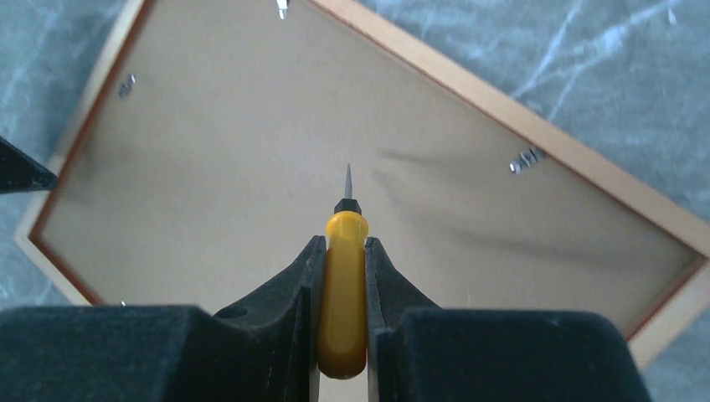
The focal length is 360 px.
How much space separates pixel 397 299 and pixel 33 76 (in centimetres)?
43.9

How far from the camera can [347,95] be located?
0.25 m

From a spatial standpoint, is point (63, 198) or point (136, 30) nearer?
point (136, 30)

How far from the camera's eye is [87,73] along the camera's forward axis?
0.33m

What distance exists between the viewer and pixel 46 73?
34.0 cm

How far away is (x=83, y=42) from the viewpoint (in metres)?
0.33

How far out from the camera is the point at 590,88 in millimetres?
217

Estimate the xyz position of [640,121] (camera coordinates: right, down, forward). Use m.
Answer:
(0.163, -0.045, 0.210)

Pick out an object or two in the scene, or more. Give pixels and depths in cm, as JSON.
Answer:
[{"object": "yellow-handled screwdriver", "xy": [341, 293], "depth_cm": 10.8}, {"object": "board", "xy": [235, 151], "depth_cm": 27.5}]

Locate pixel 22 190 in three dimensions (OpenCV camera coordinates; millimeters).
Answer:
(-267, -7, 283)

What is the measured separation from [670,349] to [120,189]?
41.2cm

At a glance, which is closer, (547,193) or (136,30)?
(547,193)

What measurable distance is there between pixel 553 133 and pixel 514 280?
0.09 meters

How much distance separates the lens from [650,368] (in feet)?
0.70

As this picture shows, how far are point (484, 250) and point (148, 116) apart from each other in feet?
0.92

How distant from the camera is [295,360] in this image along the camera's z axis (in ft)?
0.23

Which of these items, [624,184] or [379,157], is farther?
[379,157]

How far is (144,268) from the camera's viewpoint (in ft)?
1.00
